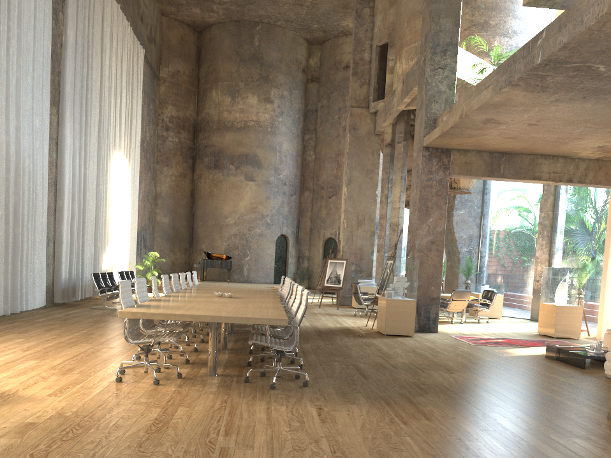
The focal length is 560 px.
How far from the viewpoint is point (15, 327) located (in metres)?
9.06

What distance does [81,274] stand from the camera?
14.5 m

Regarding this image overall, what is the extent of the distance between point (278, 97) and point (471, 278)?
40.2ft

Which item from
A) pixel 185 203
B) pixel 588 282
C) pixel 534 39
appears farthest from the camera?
pixel 588 282

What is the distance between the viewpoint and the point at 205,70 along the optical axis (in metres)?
26.2

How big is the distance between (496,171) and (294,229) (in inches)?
595

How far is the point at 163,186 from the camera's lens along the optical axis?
25129mm

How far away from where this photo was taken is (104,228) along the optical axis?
1649cm

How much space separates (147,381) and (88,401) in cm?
93

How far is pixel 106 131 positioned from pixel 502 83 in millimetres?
11961

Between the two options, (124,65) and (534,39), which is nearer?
(534,39)

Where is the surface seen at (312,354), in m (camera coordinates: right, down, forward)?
(0.10, 1.81, 7.94)

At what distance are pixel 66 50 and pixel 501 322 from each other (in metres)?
12.8

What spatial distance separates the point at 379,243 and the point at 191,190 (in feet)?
34.6

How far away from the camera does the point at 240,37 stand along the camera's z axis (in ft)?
83.4

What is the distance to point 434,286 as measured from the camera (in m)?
11.7

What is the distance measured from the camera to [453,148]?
39.0 ft

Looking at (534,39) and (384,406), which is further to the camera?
(534,39)

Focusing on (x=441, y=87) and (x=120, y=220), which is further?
(x=120, y=220)

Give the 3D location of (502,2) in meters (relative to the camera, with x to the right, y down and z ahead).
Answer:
(4.99, -5.67, 15.04)

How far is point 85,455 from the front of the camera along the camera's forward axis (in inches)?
134

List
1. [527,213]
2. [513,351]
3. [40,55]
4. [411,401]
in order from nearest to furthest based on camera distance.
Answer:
1. [411,401]
2. [513,351]
3. [40,55]
4. [527,213]

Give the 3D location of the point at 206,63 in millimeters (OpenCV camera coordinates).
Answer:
(-4409, -7285, 26198)
